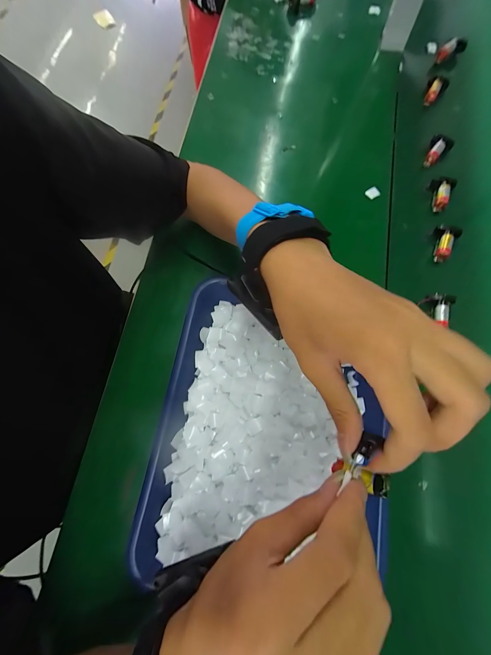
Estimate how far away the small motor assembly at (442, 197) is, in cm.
38.9
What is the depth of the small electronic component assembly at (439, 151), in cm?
41.3
